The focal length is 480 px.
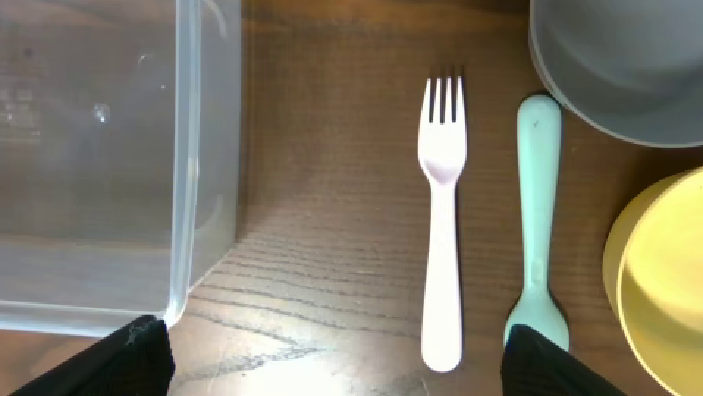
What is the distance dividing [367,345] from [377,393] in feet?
0.10

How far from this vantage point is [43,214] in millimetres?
286

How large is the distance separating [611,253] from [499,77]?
106 millimetres

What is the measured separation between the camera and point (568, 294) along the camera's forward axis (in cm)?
26.5

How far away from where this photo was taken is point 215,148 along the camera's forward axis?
0.25 m

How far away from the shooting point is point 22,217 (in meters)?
0.29

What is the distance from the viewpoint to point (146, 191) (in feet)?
0.92

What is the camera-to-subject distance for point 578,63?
0.25m

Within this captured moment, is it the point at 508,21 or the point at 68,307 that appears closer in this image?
the point at 508,21

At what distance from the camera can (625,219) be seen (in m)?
0.24

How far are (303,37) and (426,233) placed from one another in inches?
5.09

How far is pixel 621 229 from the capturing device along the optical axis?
238mm

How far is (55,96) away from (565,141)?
0.30 m

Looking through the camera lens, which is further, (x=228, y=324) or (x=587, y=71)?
(x=228, y=324)

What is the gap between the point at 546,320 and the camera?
264 millimetres

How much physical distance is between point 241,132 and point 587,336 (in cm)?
22.4

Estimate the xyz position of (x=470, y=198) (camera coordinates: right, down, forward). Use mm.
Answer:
(65, 0, 264)

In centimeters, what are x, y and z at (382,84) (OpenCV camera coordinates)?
(1.7, -6.3, 26.2)

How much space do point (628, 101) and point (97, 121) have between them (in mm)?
295

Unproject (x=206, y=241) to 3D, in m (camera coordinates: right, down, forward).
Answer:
(-0.080, 0.024, 0.258)
